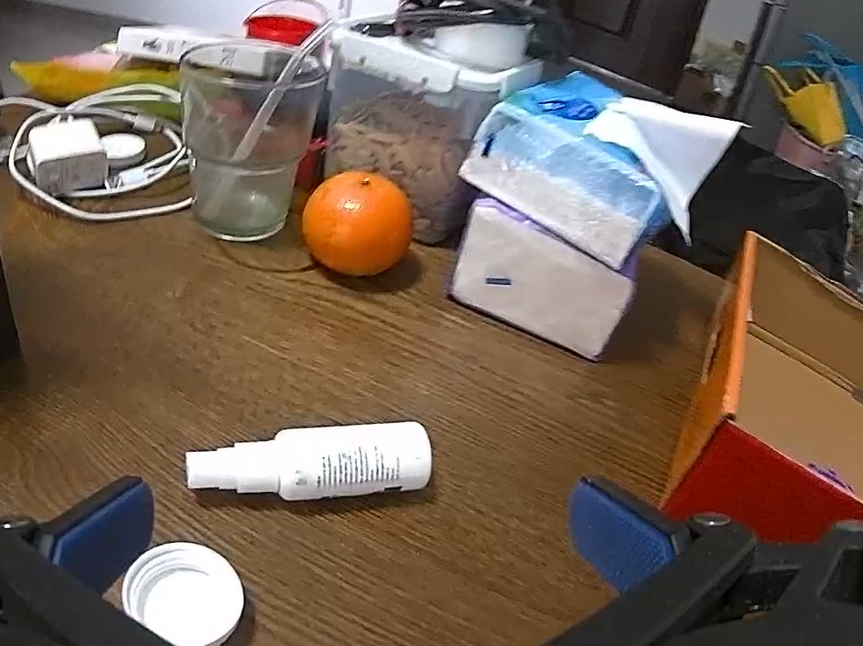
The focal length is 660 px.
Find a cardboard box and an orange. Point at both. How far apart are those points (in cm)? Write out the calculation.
Cardboard box: pixel (821, 415), depth ≈ 35.9 cm
Orange: pixel (354, 213), depth ≈ 35.8 cm
Offset in the image plane ≈ 33.5 cm
Depth offset = 35.9 - 35.8 = 0.1 cm
Total distance = √(offset in the image plane² + depth offset²) = √(33.5² + 0.1²) = 33.5 cm
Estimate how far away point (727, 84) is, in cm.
312.3
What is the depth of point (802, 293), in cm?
38.2
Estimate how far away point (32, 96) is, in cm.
50.7
